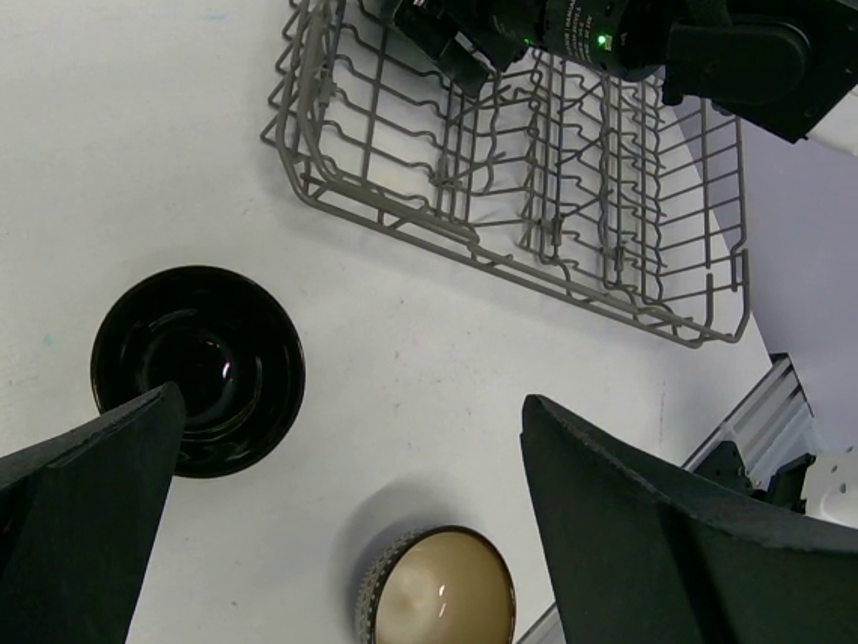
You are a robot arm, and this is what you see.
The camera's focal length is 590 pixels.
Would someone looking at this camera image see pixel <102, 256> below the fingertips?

no

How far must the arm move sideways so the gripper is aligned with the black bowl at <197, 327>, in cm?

left by 10.0

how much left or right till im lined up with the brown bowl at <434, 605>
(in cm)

right by 4.8

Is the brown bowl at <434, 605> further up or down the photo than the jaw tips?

down

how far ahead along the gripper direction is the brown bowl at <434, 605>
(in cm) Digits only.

3.5

